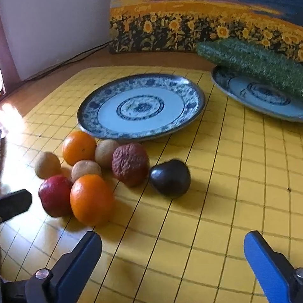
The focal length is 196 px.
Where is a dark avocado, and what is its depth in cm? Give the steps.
Position in the image: (170, 178)
Edge pixels: (151, 186), (190, 173)
Apparent size = √((190 − 151)² + (186 − 173)²) = 41 px
Real size ≈ 2.8 cm
Depth = focal length × real size / apparent size = 196 × 2.8 / 41 = 13.4 cm
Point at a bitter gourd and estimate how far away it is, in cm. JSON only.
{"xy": [277, 71], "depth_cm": 20.0}
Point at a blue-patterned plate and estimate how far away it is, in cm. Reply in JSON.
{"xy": [191, 106], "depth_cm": 20.9}
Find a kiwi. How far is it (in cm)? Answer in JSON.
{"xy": [85, 171], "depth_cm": 13.7}
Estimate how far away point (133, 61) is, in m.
0.34
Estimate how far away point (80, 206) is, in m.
0.11
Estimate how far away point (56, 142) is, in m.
0.19
